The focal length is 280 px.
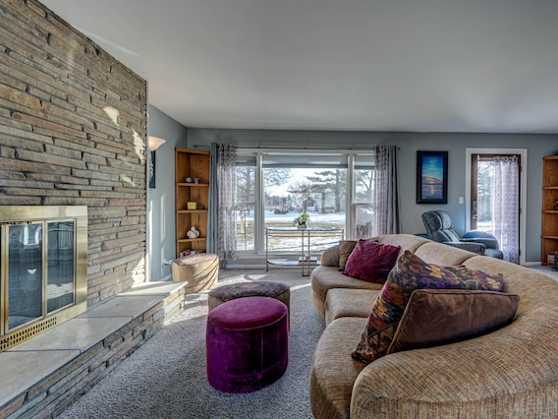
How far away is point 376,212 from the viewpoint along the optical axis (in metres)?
4.85

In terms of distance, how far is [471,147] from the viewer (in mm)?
5053

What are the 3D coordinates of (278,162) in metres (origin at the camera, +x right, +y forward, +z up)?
(-0.01, 4.86, 0.80)

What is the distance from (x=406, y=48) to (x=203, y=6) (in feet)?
5.17

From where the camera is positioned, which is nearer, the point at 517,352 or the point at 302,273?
the point at 517,352

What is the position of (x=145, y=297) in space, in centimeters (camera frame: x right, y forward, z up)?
(-114, 239, -75)

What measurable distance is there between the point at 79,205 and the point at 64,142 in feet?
1.47

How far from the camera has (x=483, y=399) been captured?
0.81m

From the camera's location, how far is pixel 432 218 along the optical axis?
173 inches

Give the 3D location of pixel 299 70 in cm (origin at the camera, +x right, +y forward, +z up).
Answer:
(18, 263, 129)

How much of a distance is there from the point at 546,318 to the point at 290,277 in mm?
3343

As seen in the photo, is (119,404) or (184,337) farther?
(184,337)

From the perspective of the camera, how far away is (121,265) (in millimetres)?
2499

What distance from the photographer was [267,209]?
4.91 meters

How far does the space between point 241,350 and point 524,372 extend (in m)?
1.31

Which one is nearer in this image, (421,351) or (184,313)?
(421,351)

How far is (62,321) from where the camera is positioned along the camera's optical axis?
6.02 feet

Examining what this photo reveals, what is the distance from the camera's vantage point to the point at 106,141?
2332mm

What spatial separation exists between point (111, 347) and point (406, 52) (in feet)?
10.2

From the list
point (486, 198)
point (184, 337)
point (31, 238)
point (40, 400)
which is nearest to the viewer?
point (40, 400)

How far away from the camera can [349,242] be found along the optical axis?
311 centimetres

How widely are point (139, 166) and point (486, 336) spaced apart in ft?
9.55

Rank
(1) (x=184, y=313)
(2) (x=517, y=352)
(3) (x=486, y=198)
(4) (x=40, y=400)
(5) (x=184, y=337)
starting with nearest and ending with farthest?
(2) (x=517, y=352), (4) (x=40, y=400), (5) (x=184, y=337), (1) (x=184, y=313), (3) (x=486, y=198)
